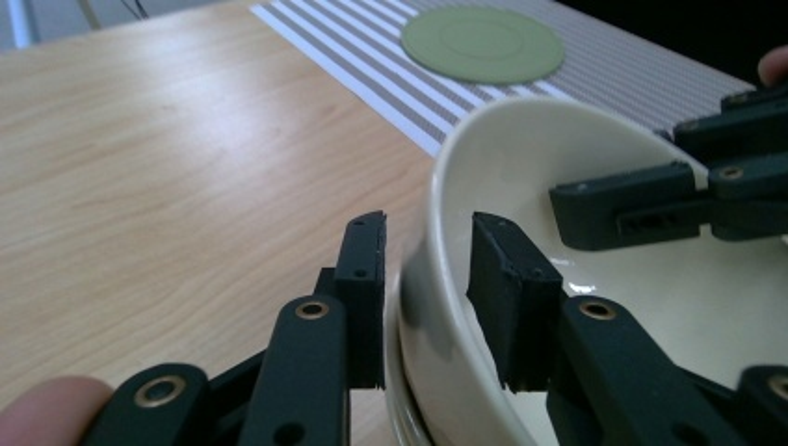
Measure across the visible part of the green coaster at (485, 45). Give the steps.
True size ≈ 15.7 cm
Edge pixels: (400, 39), (561, 51)
Size in pixels = √((561 − 400)² + (51 − 39)²) = 161 px
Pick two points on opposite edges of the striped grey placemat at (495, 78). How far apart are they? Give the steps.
True size ≈ 36.8 cm
Edge pixels: (337, 78), (733, 78)
Size in pixels = 733 − 337 = 396 px
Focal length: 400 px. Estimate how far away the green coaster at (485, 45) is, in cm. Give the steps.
Distance = focal length × true size ÷ size in pixels = 400 × 15.7 ÷ 161 = 39.0 cm
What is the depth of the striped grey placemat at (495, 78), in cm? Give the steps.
Distance = focal length × true size ÷ size in pixels = 400 × 36.8 ÷ 396 = 37.2 cm
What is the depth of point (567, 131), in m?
0.112
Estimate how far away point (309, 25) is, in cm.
41.6
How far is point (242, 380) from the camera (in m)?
0.066
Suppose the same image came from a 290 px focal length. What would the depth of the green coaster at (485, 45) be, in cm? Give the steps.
Distance = focal length × true size ÷ size in pixels = 290 × 15.7 ÷ 161 = 28.3 cm
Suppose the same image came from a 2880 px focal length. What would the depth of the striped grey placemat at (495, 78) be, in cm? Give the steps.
Distance = focal length × true size ÷ size in pixels = 2880 × 36.8 ÷ 396 = 267.6 cm
